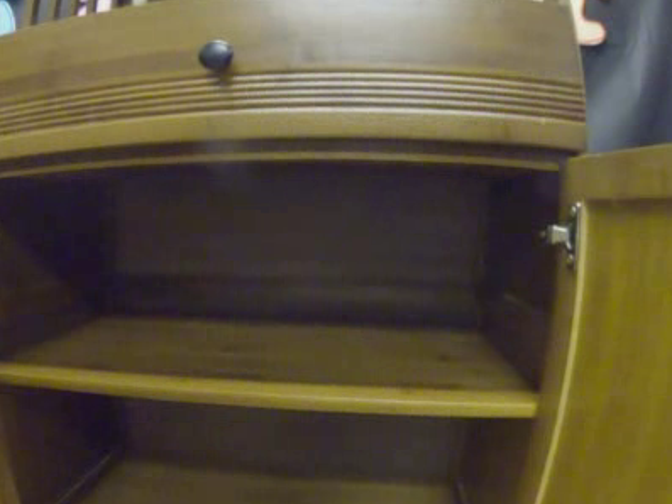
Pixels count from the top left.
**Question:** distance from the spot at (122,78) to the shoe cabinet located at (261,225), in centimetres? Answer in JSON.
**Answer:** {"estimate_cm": 39.5}

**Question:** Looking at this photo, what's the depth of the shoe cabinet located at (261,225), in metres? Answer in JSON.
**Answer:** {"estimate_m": 0.770}

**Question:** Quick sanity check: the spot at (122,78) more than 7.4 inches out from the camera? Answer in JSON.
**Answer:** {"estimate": true}

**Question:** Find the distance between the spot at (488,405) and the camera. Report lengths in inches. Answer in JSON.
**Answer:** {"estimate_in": 16.1}

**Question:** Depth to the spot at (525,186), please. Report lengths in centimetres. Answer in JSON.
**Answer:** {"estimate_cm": 52.2}

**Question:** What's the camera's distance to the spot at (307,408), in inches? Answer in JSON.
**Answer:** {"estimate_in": 16.4}

